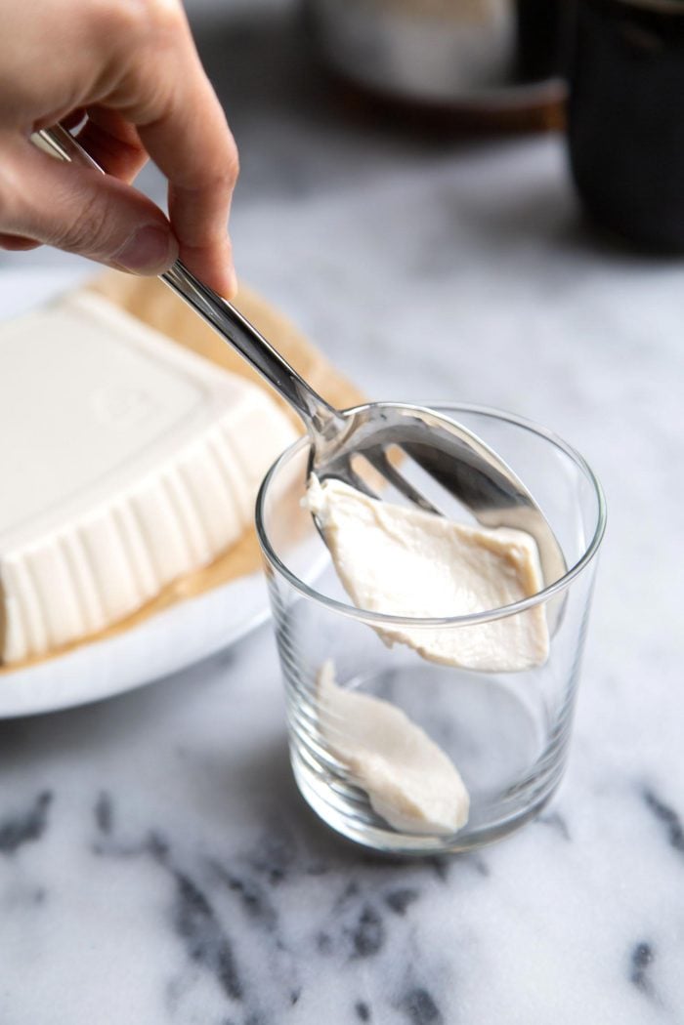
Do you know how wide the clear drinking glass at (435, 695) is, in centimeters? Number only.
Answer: 8
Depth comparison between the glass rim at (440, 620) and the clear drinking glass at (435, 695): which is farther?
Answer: clear drinking glass
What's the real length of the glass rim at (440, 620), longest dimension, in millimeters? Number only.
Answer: 76
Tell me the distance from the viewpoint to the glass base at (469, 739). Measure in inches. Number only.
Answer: 18
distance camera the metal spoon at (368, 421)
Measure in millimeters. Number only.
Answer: 443
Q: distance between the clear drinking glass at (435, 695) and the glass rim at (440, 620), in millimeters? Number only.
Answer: 89
